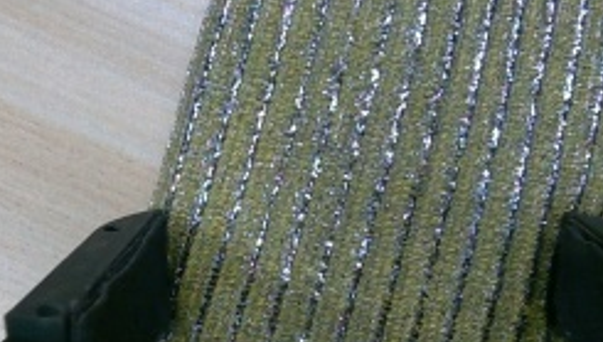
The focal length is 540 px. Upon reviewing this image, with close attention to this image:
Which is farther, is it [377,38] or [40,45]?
[40,45]

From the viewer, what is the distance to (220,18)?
0.107 meters

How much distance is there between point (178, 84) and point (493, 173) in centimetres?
7.0

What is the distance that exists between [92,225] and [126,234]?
0.039m

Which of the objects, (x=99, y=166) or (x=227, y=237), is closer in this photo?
(x=227, y=237)

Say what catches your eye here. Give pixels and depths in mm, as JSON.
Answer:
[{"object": "sponge", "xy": [397, 190], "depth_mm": 97}]

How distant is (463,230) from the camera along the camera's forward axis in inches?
3.74

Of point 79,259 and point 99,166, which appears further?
point 99,166

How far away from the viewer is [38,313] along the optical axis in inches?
2.43

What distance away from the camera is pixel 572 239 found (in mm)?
84

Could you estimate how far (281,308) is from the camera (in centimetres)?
9.3

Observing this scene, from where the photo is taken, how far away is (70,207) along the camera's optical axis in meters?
0.118

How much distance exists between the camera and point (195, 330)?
0.306 ft

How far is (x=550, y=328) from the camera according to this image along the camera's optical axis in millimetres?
92

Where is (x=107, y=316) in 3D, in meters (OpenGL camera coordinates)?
(-0.025, -0.019, -0.068)

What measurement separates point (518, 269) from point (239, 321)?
50 mm

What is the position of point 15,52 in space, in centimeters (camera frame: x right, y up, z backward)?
(-6.4, 2.7, -12.4)

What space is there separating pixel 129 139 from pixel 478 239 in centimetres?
7.7
